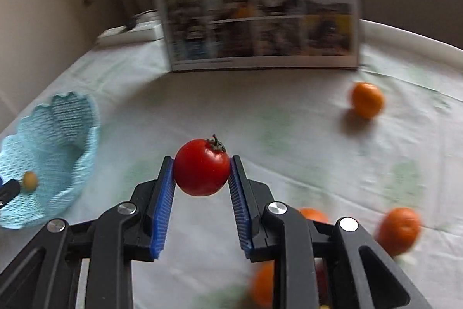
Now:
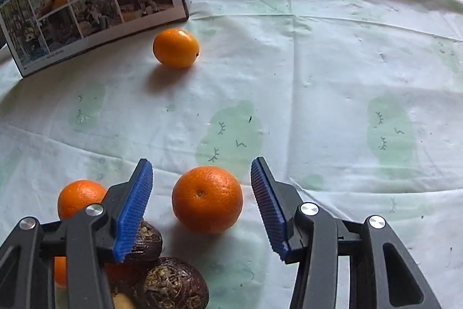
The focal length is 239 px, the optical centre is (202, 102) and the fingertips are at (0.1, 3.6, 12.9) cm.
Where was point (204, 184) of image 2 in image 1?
[409, 220]
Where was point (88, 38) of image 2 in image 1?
[264, 58]
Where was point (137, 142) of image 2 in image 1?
[338, 178]
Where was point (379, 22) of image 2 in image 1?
out of view
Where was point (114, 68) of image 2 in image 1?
[299, 99]
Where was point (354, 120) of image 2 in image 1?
out of view
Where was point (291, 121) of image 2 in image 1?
[438, 181]
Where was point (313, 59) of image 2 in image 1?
[450, 135]
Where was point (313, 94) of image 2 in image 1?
[450, 163]
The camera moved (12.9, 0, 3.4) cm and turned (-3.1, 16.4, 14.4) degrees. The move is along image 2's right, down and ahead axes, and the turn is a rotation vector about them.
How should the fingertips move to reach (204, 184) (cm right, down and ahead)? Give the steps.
Same point in image 1: (409, 220)
Lens distortion: too large to triangulate
Depth ≈ 11.7 cm
Right of the camera ≈ 0.1 cm
Down from the camera ≈ 4.2 cm
Offset = (right, down, depth) − fingertips = (0.1, 4.2, 11.7) − (0.1, 3.6, 12.9) = (0.0, 0.6, -1.2) cm
If I closed now, would that point be between the fingertips? yes
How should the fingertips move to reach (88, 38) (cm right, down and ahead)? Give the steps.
Same point in image 1: (264, 58)
Lens distortion: too large to triangulate
Depth ≈ 29.2 cm
Right of the camera ≈ -15.5 cm
Down from the camera ≈ -8.7 cm
Offset = (right, down, depth) − fingertips = (-15.5, -8.7, 29.2) − (0.1, 3.6, 12.9) = (-15.6, -12.3, 16.3) cm
If I closed now, would that point be between the fingertips? no
